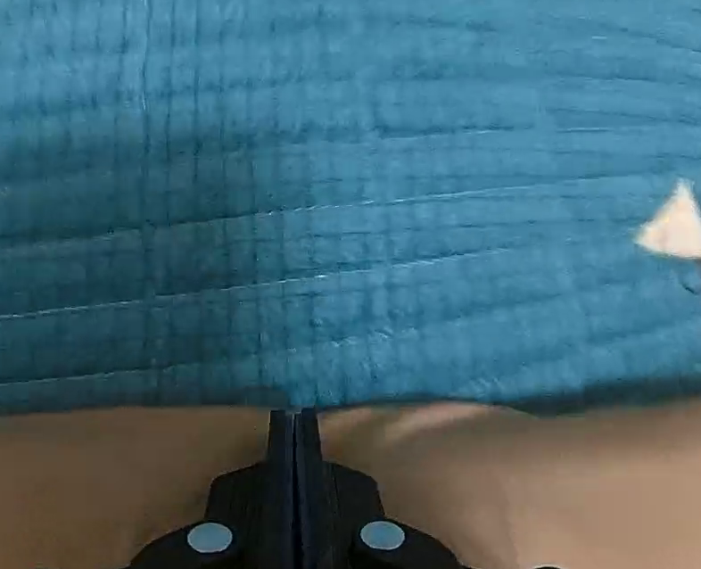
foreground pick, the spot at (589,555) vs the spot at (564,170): spot at (589,555)
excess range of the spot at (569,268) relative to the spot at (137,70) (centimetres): 2.4
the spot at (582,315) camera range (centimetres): 16.8
